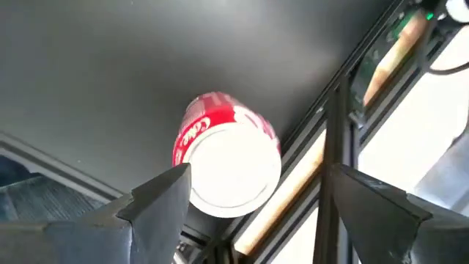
Query: Could a parallel gripper set to 3.6 cm close around the red soda can? Format: JSON
Result: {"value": false}
Query: camera to the red soda can distance pls
(in centimeters) Format: JSON
Result: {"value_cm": 13.1}
